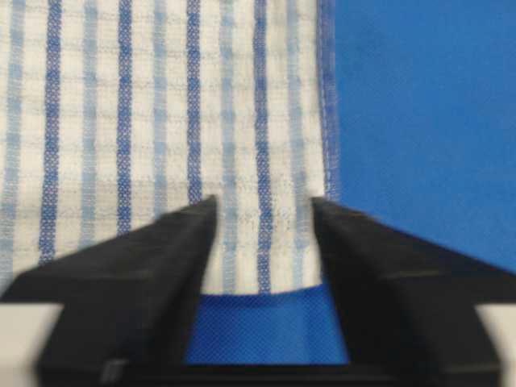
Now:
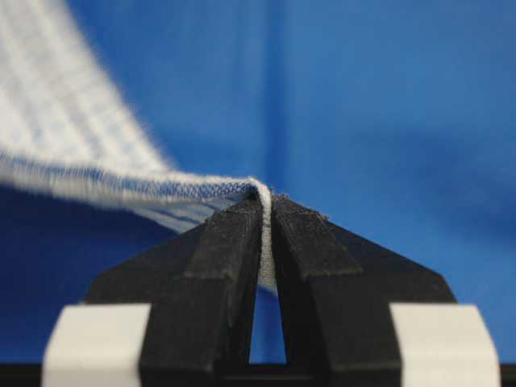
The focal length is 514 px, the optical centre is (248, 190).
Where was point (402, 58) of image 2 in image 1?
out of view
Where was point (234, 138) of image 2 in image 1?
out of view
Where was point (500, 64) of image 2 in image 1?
out of view
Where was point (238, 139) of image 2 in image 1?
out of view
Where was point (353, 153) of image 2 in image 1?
out of view
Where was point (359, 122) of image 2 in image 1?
out of view
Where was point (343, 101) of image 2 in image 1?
out of view
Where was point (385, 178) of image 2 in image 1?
out of view
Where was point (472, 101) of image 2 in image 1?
out of view
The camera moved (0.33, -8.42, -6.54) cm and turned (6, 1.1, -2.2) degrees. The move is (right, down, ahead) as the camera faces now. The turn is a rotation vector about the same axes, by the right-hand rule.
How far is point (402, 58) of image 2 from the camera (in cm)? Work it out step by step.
In image 1: out of view, so can't triangulate
Depth by eye ≈ 32.7 cm
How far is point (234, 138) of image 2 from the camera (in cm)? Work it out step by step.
In image 1: out of view, so can't triangulate
Depth by eye ≈ 30.0 cm
